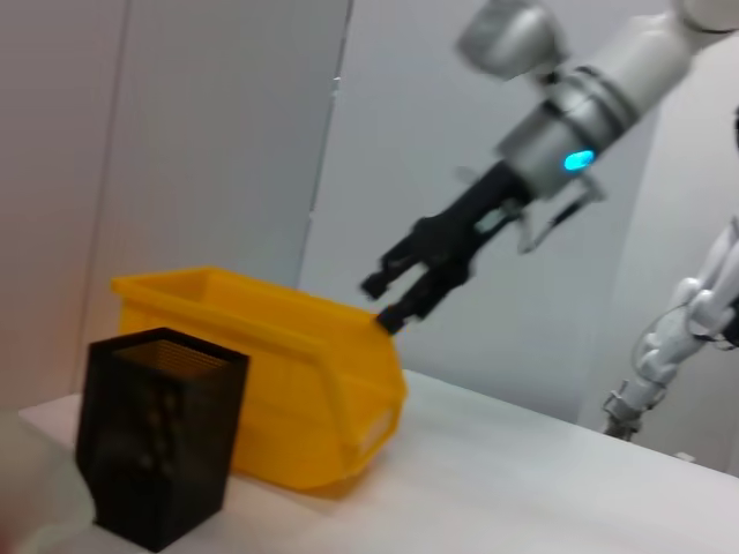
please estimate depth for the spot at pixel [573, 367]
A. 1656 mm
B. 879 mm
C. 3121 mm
B. 879 mm
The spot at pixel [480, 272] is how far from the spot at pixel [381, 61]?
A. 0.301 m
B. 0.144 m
A. 0.301 m
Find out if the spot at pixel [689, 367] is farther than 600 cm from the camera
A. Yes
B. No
B. No
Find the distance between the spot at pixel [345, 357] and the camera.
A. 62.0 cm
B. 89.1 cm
A. 62.0 cm
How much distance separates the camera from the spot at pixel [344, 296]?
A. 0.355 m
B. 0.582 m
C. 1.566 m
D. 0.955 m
D. 0.955 m
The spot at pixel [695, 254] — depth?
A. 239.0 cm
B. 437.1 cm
A. 239.0 cm
